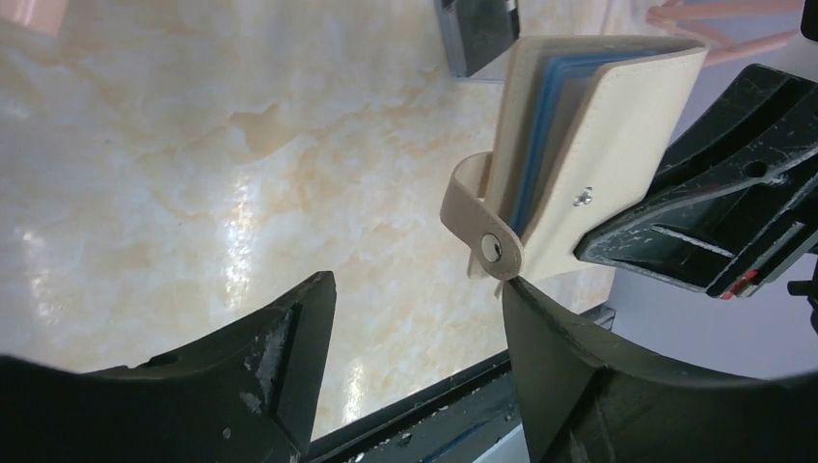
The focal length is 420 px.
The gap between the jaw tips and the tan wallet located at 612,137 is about 8.6 centimeters.
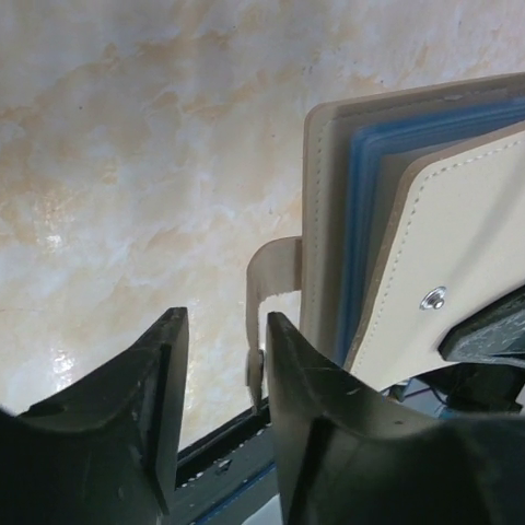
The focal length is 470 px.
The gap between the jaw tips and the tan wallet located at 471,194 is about 7.9 centimeters.
